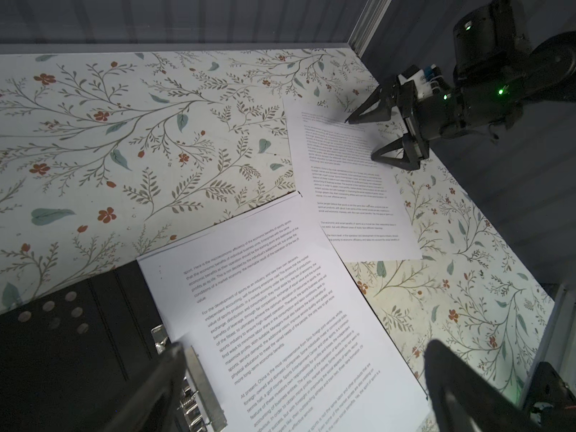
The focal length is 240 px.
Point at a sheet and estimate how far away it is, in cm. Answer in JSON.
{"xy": [349, 186], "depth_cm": 41.2}
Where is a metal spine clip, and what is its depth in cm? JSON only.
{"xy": [202, 411], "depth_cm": 21.5}
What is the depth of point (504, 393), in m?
0.346
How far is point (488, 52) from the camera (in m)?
0.294
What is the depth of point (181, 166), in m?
0.315
